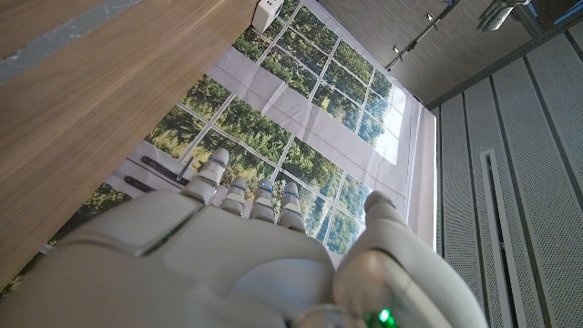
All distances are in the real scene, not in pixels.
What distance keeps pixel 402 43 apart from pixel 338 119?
1.518 metres

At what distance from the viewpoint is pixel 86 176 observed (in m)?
0.324

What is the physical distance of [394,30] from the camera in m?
1.673

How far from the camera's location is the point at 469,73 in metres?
1.732

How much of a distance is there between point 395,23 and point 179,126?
1.877 m

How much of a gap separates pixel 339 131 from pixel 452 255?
3.769 ft

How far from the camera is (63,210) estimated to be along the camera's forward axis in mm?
315

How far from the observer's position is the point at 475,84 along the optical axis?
176.5 cm

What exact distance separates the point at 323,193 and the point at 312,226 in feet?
0.315

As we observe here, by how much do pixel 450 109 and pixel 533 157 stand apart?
0.850 m

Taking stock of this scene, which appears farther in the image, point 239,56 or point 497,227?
point 497,227

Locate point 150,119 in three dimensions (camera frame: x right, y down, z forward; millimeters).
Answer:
(-295, -97, 413)

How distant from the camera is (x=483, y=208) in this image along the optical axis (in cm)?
122.5

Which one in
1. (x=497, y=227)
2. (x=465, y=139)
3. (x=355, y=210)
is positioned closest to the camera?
(x=355, y=210)

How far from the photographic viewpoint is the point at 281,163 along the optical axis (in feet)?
1.825

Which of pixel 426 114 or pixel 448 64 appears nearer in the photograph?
pixel 426 114

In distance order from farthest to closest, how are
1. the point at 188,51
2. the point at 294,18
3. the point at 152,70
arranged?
the point at 294,18 > the point at 188,51 > the point at 152,70

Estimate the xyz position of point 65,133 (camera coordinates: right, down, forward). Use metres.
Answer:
(-0.279, -0.042, 0.246)

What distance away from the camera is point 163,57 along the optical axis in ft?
1.129

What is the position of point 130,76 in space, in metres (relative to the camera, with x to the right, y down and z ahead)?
(-0.241, -0.127, 0.296)

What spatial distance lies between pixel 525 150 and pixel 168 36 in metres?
1.782

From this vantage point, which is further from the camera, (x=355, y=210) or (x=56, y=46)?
(x=355, y=210)

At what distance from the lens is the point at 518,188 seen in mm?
1128
